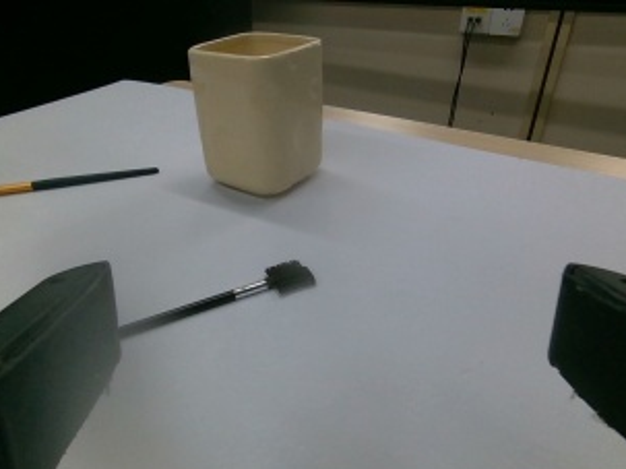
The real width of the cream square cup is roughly 9.8 centimeters.
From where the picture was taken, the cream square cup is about 31.8 centimeters away.
